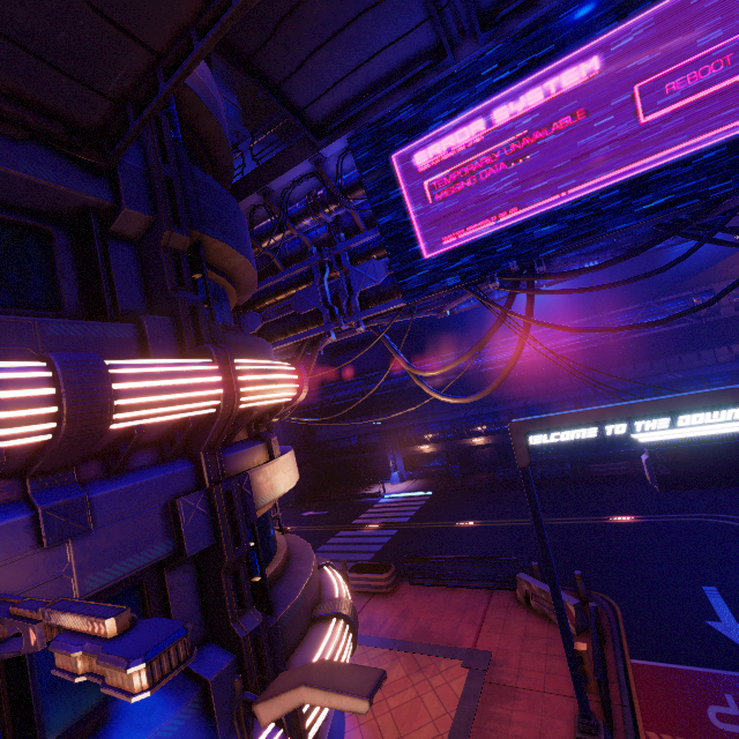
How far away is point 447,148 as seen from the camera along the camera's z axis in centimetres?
845

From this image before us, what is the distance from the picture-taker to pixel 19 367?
3178 millimetres

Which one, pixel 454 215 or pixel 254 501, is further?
pixel 454 215

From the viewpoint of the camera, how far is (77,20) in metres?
3.61

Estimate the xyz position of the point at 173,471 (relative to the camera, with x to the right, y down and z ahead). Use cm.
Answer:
(-260, 136, 490)

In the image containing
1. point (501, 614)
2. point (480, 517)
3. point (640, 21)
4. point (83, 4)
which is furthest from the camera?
point (480, 517)

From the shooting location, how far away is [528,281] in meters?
9.53

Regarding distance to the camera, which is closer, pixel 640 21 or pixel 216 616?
pixel 216 616

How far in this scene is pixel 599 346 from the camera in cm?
2706

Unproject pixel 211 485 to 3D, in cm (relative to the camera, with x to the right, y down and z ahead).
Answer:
(-218, 161, 512)

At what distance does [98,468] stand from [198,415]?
1.19m

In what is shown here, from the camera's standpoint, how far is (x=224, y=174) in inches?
367

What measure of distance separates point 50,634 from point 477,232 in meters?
9.32

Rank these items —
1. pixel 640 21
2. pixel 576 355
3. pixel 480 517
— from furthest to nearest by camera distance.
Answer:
pixel 576 355
pixel 480 517
pixel 640 21

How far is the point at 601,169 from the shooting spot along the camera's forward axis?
296 inches

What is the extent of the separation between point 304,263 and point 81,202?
7216 mm

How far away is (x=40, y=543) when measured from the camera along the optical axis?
3.60 m

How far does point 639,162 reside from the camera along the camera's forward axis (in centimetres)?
726

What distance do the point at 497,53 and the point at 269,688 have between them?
430 inches

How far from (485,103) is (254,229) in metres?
7.93

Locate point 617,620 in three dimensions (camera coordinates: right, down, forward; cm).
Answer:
(789, 800, 1177)

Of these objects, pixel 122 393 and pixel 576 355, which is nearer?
pixel 122 393

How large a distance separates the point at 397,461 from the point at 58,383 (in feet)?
110
